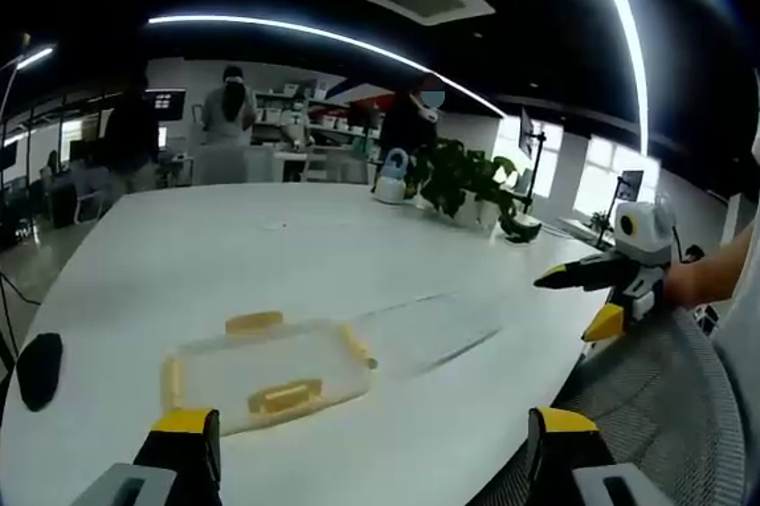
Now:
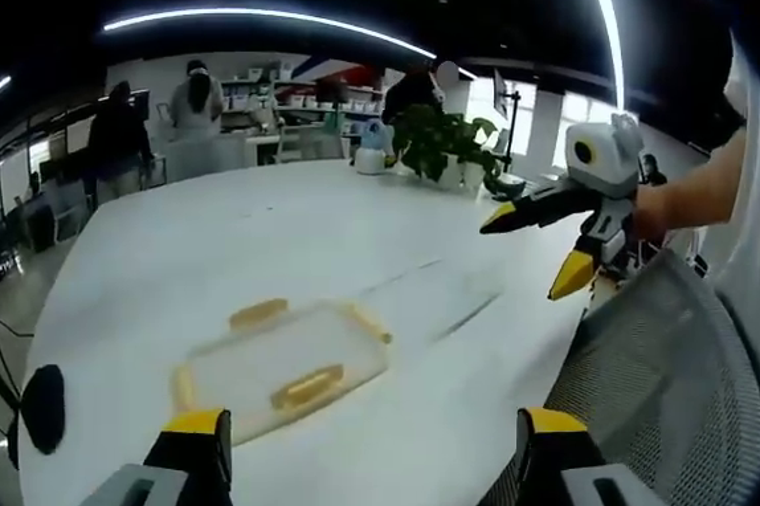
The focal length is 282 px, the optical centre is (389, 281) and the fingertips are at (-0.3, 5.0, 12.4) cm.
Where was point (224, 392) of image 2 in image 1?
[209, 389]
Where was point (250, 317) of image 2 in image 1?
[246, 325]
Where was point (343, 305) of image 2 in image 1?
[336, 326]
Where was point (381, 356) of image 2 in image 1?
[364, 379]
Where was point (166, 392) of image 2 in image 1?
[157, 377]
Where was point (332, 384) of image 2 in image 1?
[311, 398]
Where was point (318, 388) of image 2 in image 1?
[295, 399]
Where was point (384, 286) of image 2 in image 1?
[381, 314]
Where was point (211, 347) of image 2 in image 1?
[204, 348]
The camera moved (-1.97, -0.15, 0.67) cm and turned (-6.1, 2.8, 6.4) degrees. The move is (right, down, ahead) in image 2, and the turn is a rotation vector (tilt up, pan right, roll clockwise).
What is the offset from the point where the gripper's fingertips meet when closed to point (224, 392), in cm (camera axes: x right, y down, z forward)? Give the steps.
In image 1: (209, 389)
Lens distortion: too large to triangulate
Estimated depth ≈ 19.1 cm
Right of the camera ≈ -13.7 cm
Down from the camera ≈ 9.1 cm
From the fingertips = (right, down, depth) − fingertips = (-13.7, 9.1, 19.1) − (-0.3, 5.0, 12.4) = (-13.4, 4.1, 6.7) cm
Between the fingers? no
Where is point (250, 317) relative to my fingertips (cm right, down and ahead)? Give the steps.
In image 1: (246, 325)
Lens distortion: too large to triangulate
Estimated depth ≈ 23.8 cm
Right of the camera ≈ -12.8 cm
Down from the camera ≈ 3.3 cm
From the fingertips = (right, down, depth) − fingertips = (-12.8, 3.3, 23.8) − (-0.3, 5.0, 12.4) = (-12.5, -1.7, 11.4) cm
Between the fingers? no
